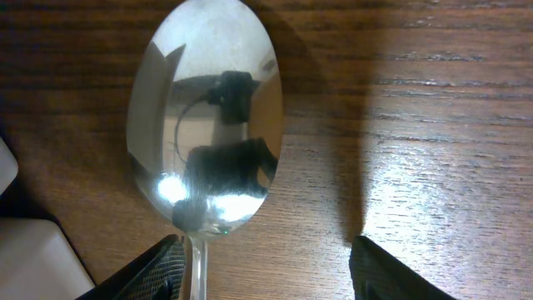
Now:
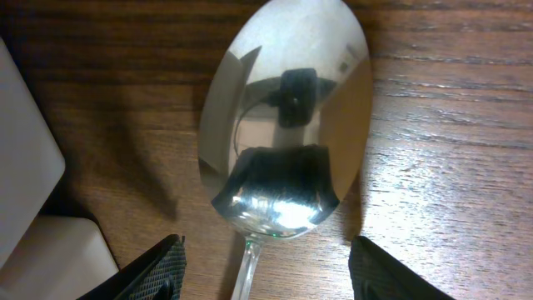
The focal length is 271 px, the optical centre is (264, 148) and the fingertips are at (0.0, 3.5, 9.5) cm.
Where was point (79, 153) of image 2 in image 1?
[31, 156]
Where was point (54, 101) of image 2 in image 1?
[0, 106]
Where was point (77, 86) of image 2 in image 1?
[20, 92]
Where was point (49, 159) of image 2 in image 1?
[2, 161]
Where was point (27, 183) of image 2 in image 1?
out of view
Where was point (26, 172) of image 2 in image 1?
out of view
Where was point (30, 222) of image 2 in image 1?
out of view
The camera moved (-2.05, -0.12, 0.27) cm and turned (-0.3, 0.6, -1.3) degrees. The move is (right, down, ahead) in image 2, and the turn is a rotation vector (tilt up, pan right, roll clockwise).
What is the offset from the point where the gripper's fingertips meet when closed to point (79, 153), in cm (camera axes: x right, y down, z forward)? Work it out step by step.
In image 1: (31, 156)
Lens distortion: small
Corrected for the turn = (31, 156) rotated by (0.3, -0.6, 1.3) degrees = (26, 149)
Disparity in x = 26 − 79 = -53 px
Pixels from centre = 26 − 264 = -238 px
Depth = (focal length × move right − pixels from centre × move ahead) ÷ disparity = (271 × (-2.05) − (-238) × 0.27) ÷ (-53) = (-555.55 − (-64.26)) ÷ (-53) = -491.29 ÷ (-53) = 9.3 cm
Right of the camera = (x − centre x) × depth ÷ focal length = (79 − 264) × 9.3 ÷ 271 = -6.3 cm
Down from the camera = (y − centre y) × depth ÷ focal length = (153 − 148) × 9.3 ÷ 271 = 0.2 cm
From the fingertips = (right, down, depth) − fingertips = (-6.3, 0.2, 9.3) − (0.0, 3.5, 9.5) = (-6.3, -3.3, -0.2) cm
Between the fingers? no
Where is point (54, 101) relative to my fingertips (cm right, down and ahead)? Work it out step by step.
In image 1: (0, 106)
Lens distortion: small
Corrected for the turn = (0, 106) rotated by (0.3, -0.6, 1.3) degrees = (-5, 98)
Disparity in x = -5 − 54 = -59 px
Pixels from centre = -5 − 264 = -269 px
Depth = (focal length × move right − pixels from centre × move ahead) ÷ disparity = (271 × (-2.05) − (-269) × 0.27) ÷ (-59) = (-555.55 − (-72.63)) ÷ (-59) = -482.92 ÷ (-59) = 8.2 cm
Right of the camera = (x − centre x) × depth ÷ focal length = (54 − 264) × 8.2 ÷ 271 = -6.4 cm
Down from the camera = (y − centre y) × depth ÷ focal length = (101 − 148) × 8.2 ÷ 271 = -1.4 cm
From the fingertips = (right, down, depth) − fingertips = (-6.4, -1.4, 8.2) − (0.0, 3.5, 9.5) = (-6.4, -4.9, -1.3) cm
Between the fingers? no
